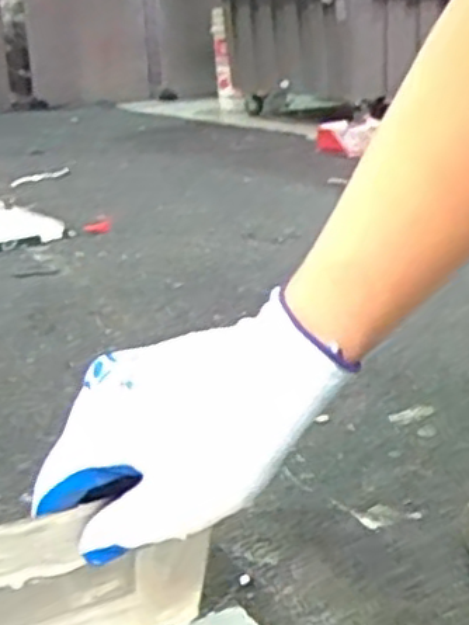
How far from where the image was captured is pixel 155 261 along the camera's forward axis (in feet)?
3.927

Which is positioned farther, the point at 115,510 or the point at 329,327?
the point at 115,510

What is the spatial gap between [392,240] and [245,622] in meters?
0.267

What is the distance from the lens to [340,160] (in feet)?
6.208

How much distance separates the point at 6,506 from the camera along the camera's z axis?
64.6cm

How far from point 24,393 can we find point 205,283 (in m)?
0.346

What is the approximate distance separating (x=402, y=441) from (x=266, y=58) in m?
2.037

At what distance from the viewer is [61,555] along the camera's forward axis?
0.416 m

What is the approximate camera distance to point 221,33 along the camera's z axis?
2.700 m

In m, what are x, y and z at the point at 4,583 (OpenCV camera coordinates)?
(-0.107, 0.125, 0.410)

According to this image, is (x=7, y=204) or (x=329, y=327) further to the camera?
(x=7, y=204)

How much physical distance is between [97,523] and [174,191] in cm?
128.0

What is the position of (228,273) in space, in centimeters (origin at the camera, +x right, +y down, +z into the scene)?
(-0.8, -5.3, 114.1)

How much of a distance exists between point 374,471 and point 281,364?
12.57 inches

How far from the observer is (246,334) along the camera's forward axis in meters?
0.400

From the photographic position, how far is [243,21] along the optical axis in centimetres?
242.6

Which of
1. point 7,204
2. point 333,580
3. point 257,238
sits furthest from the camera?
point 7,204

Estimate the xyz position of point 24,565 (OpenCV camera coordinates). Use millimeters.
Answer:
(-98, 117, 410)

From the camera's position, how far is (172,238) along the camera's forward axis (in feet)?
4.355

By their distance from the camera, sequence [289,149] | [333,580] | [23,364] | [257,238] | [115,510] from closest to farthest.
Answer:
[115,510] → [333,580] → [23,364] → [257,238] → [289,149]

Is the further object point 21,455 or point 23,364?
point 23,364

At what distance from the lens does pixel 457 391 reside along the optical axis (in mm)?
777

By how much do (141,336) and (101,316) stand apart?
6.0 cm
